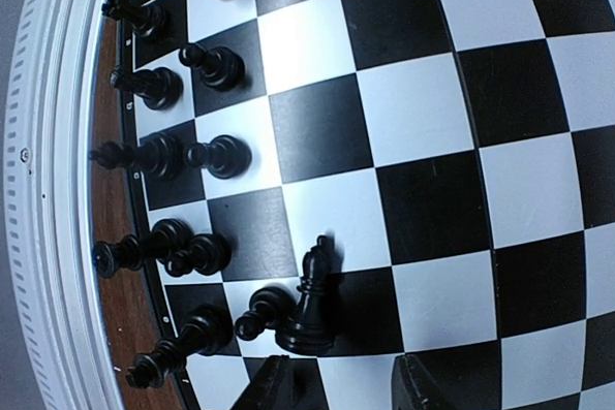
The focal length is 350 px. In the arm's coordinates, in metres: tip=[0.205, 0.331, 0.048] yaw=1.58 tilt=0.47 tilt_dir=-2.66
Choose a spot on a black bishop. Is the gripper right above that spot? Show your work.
Black bishop: at (312, 297)
Going straight down, the gripper lands at: (355, 344)
Offset right in the image ~ -0.012 m
Offset up in the image ~ 0.019 m
Image right, in the arm's axes = (cos(yaw), sin(yaw)) = (cos(1.58), sin(1.58)) = (-0.009, 1.000)
Image up, in the arm's axes = (-sin(yaw), cos(yaw)) = (-1.000, -0.009)
Move = offset right * image right + offset up * image up = -0.012 * (-0.009, 1.000) + 0.019 * (-1.000, -0.009) = (-0.019, -0.012) m
Goal = tip + move = (0.205, 0.331) + (-0.019, -0.012) = (0.186, 0.319) m
Length of the move = sqrt((-0.019)**2 + (-0.012)**2) = 0.022 m
Lined up (within 0.02 m)? 0.022 >= 0.02, so no
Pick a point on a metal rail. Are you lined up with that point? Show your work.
Metal rail: at (52, 252)
Going straight down, the gripper lands at: (355, 344)
Offset right in the image ~ -0.205 m
Offset up in the image ~ 0.015 m
Image right, in the arm's axes = (cos(yaw), sin(yaw)) = (cos(1.58), sin(1.58)) = (-0.009, 1.000)
Image up, in the arm's axes = (-sin(yaw), cos(yaw)) = (-1.000, -0.009)
Move = offset right * image right + offset up * image up = -0.205 * (-0.009, 1.000) + 0.015 * (-1.000, -0.009) = (-0.013, -0.205) m
Goal = tip + move = (0.205, 0.331) + (-0.013, -0.205) = (0.192, 0.126) m
Length of the move = sqrt((-0.013)**2 + (-0.205)**2) = 0.205 m
Lined up (within 0.02 m)? 0.205 >= 0.02, so no
